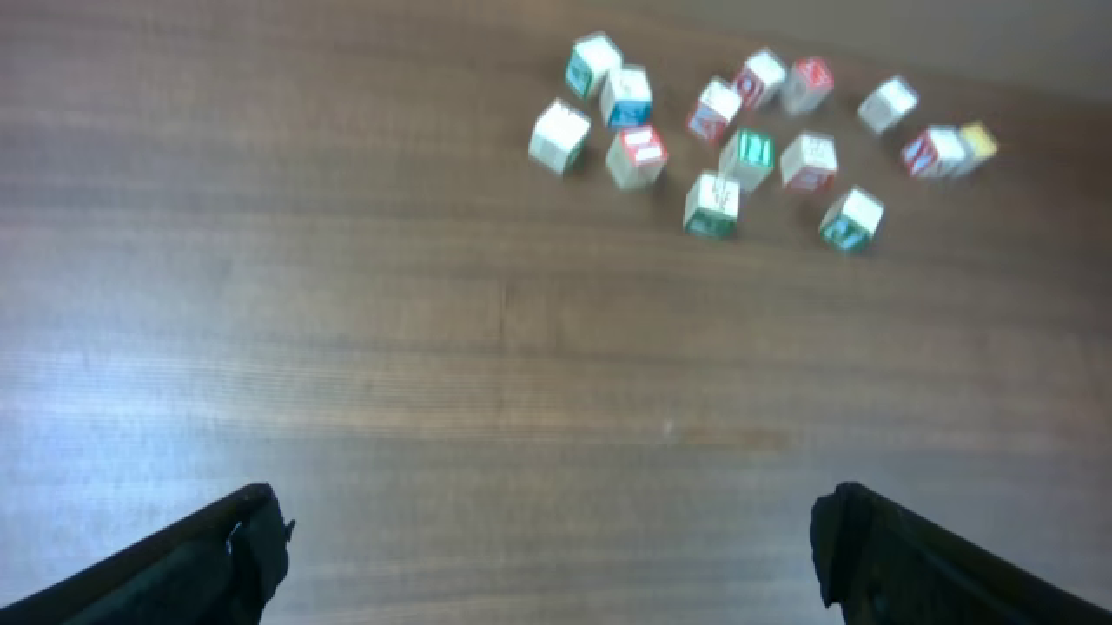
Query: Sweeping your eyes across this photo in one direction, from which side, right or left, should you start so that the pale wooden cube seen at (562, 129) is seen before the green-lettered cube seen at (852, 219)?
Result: left
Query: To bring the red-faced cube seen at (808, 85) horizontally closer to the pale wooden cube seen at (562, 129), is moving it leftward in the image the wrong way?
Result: no
